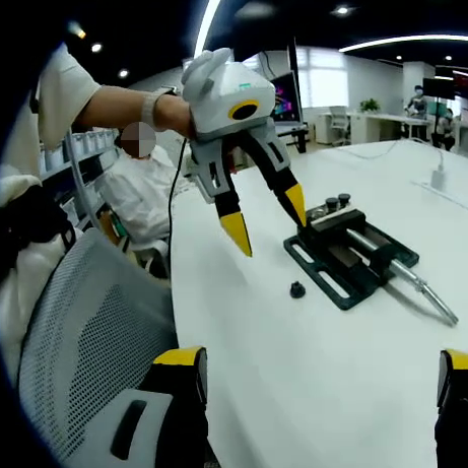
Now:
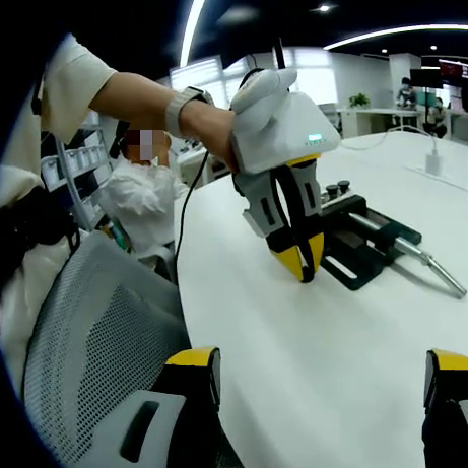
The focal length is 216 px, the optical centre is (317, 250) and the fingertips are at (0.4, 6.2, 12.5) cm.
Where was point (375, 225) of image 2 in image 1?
[372, 245]
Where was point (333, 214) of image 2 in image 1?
[330, 229]
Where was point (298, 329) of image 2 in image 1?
[287, 344]
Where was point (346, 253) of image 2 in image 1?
[340, 271]
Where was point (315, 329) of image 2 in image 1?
[303, 345]
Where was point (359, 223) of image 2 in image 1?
[357, 241]
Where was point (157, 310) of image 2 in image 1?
[149, 311]
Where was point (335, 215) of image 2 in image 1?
[332, 230]
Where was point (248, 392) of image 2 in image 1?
[234, 397]
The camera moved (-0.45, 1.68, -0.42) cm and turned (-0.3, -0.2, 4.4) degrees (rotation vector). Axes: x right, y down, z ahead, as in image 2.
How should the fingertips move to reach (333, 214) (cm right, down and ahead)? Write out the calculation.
In image 1: (330, 229)
Lens distortion: small
With the camera's turn undone = (330, 229) rotated by (0.3, 0.2, -4.4) degrees = (329, 227)
Shift in y = 227 - 214 = 13 px
Pixels from centre = 227 - 250 = -23 px
Depth = (focal length * move down - pixels from centre * move ahead) / shift = (216 * 1.68 - (-23) * (-0.42)) / 13 = (362.88 - 9.66) / 13 = 353.22 / 13 = 27.2 cm
Right of the camera = (x - centre x) * depth / focal length = (333 - 317) * 27.2 / 216 = 2.0 cm
Down from the camera = (y - centre y) * depth / focal length = (214 - 250) * 27.2 / 216 = -4.5 cm
From the fingertips = (right, down, depth) - fingertips = (2.0, -4.5, 27.2) - (0.4, 6.2, 12.5) = (1.6, -10.7, 14.7) cm
Would closing now pinch that exact spot? no
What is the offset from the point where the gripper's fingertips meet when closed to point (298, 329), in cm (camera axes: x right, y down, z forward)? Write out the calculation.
In image 1: (287, 344)
Lens distortion: too large to triangulate
Estimated depth ≈ 19.9 cm
Right of the camera ≈ -1.8 cm
Down from the camera ≈ 7.6 cm
From the fingertips = (right, down, depth) - fingertips = (-1.8, 7.6, 19.9) - (0.4, 6.2, 12.5) = (-2.2, 1.4, 7.4) cm
Would closing now pinch that exact spot? no
